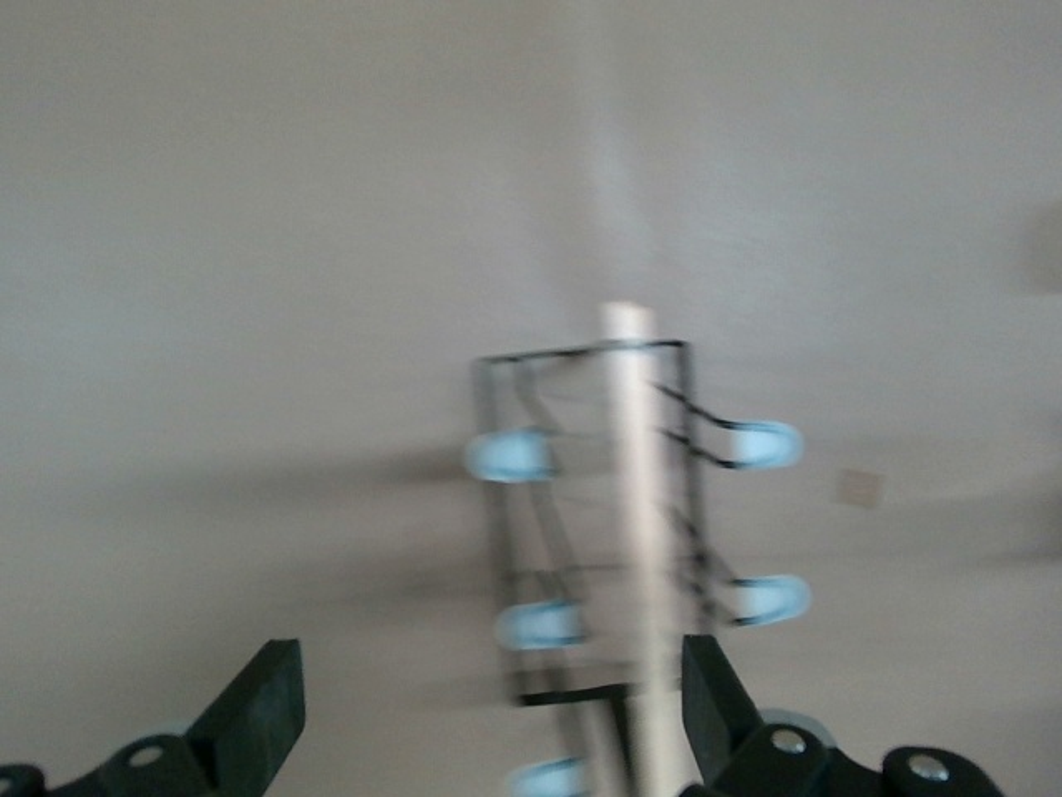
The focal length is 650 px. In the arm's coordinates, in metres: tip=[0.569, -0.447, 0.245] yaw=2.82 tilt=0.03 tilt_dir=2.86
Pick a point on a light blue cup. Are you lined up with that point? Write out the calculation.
Light blue cup: pixel (515, 455)
Where the gripper would land: (510, 468)
Gap right in the picture ≈ 0.003 m
Gap up in the picture ≈ 0.008 m
Picture right, in the arm's axes = (cos(yaw), sin(yaw)) = (cos(2.82), sin(2.82)) = (-0.949, 0.316)
Picture up, in the arm's axes = (-sin(yaw), cos(yaw)) = (-0.316, -0.949)
Move = gap right × picture right + gap up × picture up = 0.003 × (-0.949, 0.316) + 0.008 × (-0.316, -0.949) = (-0.005, -0.007) m
Target = tip + move = (0.569, -0.447) + (-0.005, -0.007) = (0.564, -0.454) m
Distance to move = √((-0.005)² + (-0.007)²) = 0.009 m
Lined up (within 0.02 m)? 0.009 < 0.02, so yes
